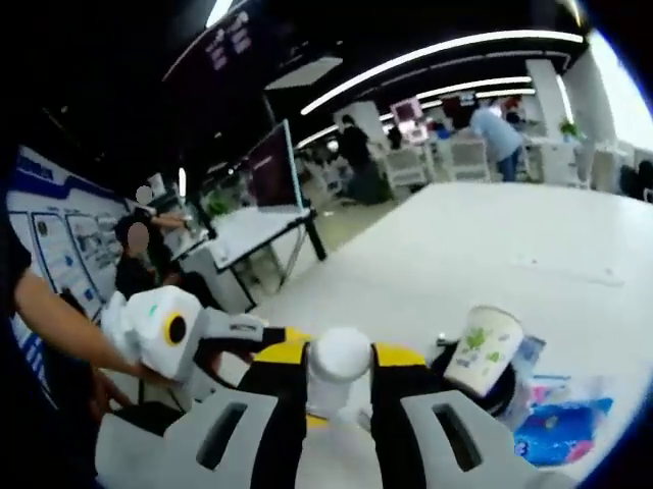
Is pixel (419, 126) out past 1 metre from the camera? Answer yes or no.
Yes
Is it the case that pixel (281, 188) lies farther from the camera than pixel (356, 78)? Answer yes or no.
No
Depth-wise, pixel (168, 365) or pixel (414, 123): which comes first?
Pixel (168, 365), by the look of it.
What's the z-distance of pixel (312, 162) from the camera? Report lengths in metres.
4.22 metres or so.
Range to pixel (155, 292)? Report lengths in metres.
It's 0.12 metres away.
